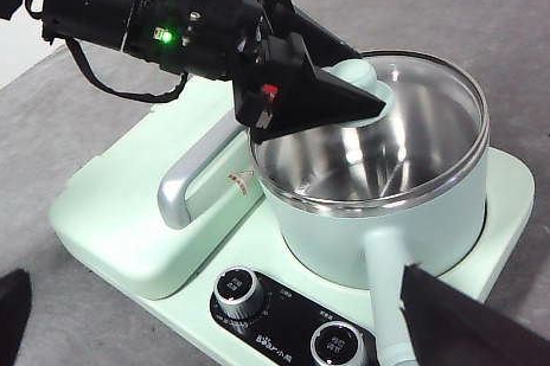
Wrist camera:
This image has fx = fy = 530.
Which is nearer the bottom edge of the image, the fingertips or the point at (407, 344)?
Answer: the point at (407, 344)
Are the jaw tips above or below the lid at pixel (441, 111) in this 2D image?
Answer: below
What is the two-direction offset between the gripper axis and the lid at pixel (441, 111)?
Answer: right: 15.0 centimetres, down: 2.9 centimetres
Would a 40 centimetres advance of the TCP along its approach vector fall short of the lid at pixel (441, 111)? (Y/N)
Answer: N
